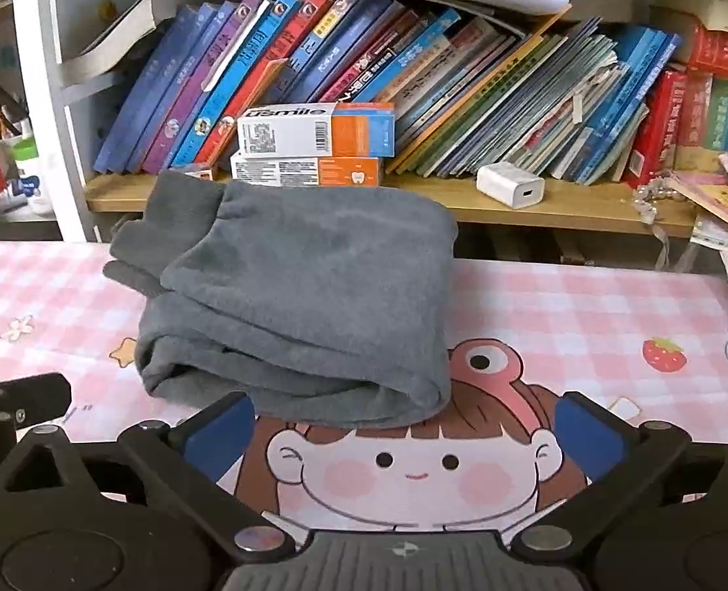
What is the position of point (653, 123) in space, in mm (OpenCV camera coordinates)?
(295, -177, 414)

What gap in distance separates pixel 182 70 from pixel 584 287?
1.499 feet

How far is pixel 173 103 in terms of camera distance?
1.561 ft

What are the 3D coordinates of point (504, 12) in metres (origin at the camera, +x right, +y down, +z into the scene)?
(0.127, -0.265, 0.387)

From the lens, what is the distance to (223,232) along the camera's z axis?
0.315 meters

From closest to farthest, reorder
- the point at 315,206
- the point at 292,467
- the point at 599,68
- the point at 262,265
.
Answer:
the point at 292,467
the point at 262,265
the point at 315,206
the point at 599,68

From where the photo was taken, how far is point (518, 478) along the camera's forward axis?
24.6 centimetres

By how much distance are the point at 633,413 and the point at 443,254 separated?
16.7 centimetres

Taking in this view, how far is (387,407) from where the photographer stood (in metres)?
0.275

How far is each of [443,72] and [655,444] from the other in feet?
1.415

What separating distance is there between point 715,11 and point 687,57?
0.068 meters

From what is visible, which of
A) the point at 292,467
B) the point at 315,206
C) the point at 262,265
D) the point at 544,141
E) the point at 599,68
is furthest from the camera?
the point at 544,141

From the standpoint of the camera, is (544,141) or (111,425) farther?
(544,141)

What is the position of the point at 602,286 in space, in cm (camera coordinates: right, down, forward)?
(21.0, -0.8, 39.3)

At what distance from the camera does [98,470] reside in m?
0.077

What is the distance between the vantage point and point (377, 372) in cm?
25.3

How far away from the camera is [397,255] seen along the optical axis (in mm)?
309

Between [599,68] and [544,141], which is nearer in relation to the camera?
[599,68]

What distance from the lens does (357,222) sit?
33.6 cm

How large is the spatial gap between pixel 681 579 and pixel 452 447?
233mm

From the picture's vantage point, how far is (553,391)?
29.8 cm

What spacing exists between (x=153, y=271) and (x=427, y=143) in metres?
0.300

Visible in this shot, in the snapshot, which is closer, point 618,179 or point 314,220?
point 314,220
